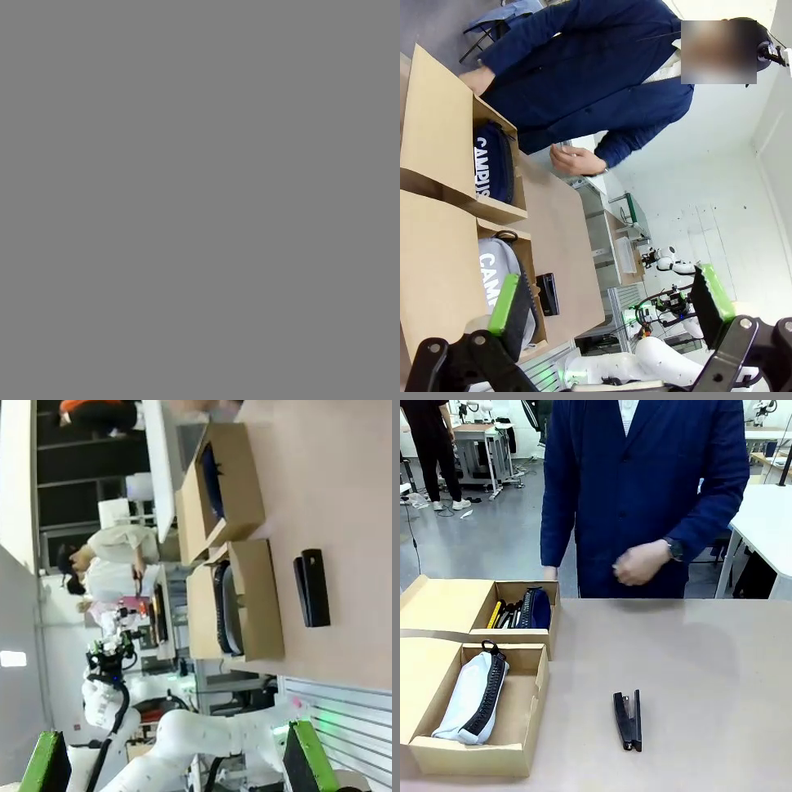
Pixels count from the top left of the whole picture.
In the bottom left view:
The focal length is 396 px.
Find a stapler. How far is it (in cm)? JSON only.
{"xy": [312, 586], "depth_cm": 57.0}
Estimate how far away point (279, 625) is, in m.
0.763
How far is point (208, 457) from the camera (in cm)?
83.3
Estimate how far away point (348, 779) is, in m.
0.100
